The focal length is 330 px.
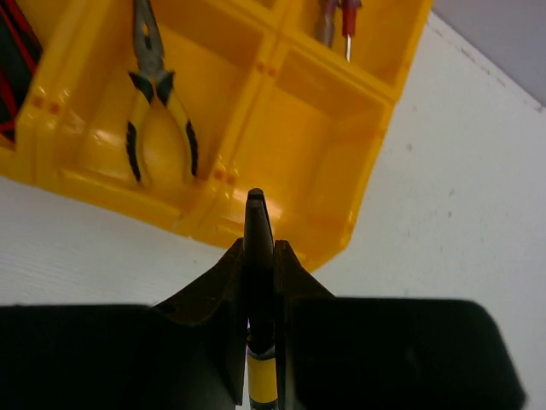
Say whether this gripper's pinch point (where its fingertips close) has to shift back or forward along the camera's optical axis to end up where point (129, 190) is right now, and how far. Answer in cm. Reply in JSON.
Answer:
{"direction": "forward", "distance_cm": 10.2}

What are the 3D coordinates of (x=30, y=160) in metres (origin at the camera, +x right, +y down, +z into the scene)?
(-0.163, -0.033, 0.219)

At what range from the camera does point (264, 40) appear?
24.8cm

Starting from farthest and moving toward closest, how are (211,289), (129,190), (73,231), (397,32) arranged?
(397,32), (73,231), (129,190), (211,289)

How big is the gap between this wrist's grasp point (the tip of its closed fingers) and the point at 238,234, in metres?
0.137

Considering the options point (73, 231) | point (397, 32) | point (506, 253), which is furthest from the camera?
point (506, 253)

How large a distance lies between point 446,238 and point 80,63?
426mm

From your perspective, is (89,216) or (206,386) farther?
(89,216)

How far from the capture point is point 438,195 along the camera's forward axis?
0.416 m

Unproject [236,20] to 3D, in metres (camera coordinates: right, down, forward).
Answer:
(-0.029, -0.140, 0.245)

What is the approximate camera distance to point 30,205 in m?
0.268

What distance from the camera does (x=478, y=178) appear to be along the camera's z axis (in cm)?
43.8

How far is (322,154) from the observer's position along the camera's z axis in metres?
0.348

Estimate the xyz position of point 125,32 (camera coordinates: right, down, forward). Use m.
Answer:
(-0.118, -0.139, 0.259)

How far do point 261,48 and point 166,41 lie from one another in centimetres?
10.1

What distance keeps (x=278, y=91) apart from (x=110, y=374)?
0.327m

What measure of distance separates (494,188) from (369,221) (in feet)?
0.674

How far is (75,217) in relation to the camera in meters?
0.280

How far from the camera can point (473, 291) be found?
0.449m

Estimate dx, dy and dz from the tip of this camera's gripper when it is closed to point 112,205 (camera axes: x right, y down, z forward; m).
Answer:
(-0.122, -0.020, 0.110)

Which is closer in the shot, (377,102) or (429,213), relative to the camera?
(377,102)

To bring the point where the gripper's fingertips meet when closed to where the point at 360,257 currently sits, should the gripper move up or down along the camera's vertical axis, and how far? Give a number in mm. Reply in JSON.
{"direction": "down", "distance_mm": 38}

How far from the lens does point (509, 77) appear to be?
17.44 inches

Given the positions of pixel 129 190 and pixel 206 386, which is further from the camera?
pixel 129 190

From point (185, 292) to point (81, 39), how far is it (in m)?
0.200

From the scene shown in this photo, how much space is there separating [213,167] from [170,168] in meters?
0.078

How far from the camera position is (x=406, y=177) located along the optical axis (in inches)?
15.63
